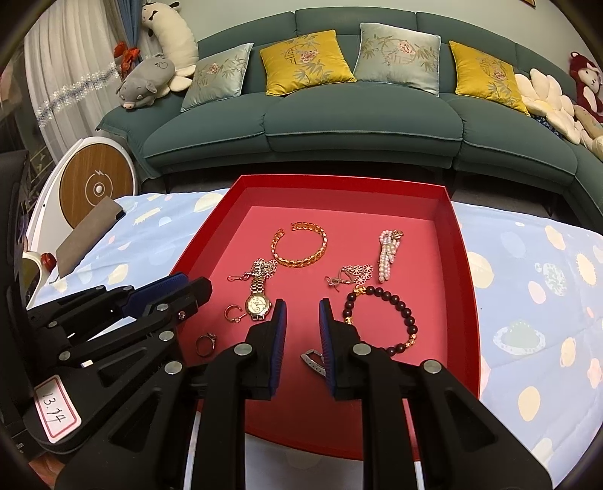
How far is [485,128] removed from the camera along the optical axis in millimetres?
522

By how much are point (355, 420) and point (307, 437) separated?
0.115ft

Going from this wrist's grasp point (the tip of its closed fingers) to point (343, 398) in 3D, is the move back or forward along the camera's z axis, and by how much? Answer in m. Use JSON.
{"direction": "back", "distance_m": 0.062}

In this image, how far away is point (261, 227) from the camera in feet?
0.88

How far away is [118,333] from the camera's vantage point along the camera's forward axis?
0.233 ft

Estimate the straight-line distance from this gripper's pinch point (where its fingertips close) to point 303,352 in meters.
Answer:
0.06

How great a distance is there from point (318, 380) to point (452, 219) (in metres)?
0.18

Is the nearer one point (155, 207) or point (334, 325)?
point (334, 325)

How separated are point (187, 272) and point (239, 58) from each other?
125.9 centimetres

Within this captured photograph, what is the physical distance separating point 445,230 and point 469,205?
10.1 centimetres

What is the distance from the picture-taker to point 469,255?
197 mm

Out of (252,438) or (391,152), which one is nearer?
(252,438)

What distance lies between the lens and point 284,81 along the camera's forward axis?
862 mm

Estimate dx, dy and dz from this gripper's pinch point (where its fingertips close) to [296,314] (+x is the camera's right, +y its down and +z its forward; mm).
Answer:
(-6, 23, 60)

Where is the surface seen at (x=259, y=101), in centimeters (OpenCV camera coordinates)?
(-17.9, -60.1, 83.0)

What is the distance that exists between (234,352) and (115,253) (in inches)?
13.47

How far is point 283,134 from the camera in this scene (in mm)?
730

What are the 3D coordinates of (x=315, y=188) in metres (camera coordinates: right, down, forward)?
(0.015, -0.063, 0.253)

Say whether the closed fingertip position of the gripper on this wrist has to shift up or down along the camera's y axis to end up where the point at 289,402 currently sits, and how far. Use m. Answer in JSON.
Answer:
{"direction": "down", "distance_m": 0.077}

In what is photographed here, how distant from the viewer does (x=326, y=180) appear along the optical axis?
0.796 ft

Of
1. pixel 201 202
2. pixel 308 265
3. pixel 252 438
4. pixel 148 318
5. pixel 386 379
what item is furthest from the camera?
pixel 201 202

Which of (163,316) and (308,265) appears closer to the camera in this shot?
(163,316)

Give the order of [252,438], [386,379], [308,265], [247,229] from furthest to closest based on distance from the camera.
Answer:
[247,229], [308,265], [252,438], [386,379]

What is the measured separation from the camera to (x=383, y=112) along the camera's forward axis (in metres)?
0.62

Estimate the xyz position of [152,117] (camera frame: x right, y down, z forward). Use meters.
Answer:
(-0.802, -0.683, 0.916)

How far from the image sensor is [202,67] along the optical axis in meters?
0.96

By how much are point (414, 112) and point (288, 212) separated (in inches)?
25.03
